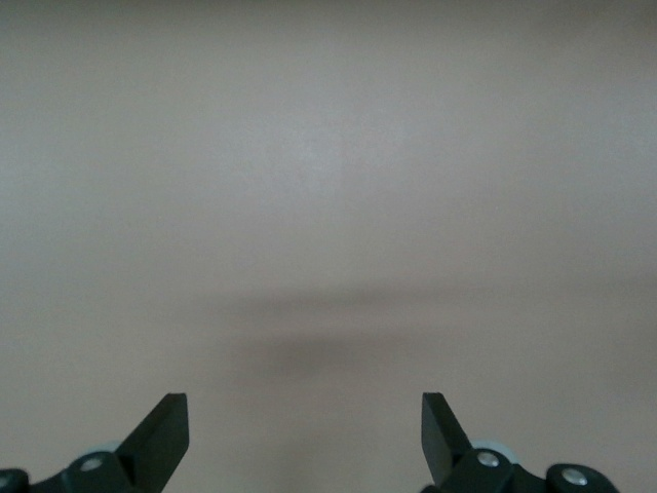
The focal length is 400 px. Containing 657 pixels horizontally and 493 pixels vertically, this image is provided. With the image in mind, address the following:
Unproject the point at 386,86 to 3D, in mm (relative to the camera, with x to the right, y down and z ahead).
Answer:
(78, -233, 563)

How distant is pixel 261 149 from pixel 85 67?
0.890ft

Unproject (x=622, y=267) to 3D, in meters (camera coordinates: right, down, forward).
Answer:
(0.438, 0.025, 0.594)

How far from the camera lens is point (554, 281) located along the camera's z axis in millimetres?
594

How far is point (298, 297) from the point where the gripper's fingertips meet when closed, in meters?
0.426

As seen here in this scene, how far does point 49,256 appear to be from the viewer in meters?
0.578

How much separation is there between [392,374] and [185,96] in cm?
50.8

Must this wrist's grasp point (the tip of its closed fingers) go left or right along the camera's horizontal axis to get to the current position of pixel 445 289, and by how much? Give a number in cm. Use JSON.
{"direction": "right", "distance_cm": 17.8}

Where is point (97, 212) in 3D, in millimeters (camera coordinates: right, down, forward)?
(-339, -56, 571)

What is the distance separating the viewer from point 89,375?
1.951ft

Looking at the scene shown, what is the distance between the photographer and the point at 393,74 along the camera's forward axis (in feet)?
1.840

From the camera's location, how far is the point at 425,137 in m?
0.572

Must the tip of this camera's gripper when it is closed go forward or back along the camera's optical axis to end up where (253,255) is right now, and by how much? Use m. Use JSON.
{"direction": "forward", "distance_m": 0.415}

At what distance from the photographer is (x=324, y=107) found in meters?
0.561

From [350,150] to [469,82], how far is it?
196mm

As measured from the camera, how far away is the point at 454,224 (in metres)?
0.584

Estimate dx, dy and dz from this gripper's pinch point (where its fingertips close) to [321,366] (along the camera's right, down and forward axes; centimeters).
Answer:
(-0.5, 11.1, 43.4)

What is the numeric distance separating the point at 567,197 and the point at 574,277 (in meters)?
0.121

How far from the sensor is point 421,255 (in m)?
0.583

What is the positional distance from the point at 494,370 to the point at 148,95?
652mm

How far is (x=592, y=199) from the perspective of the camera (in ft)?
1.907

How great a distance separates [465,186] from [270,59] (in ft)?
1.093
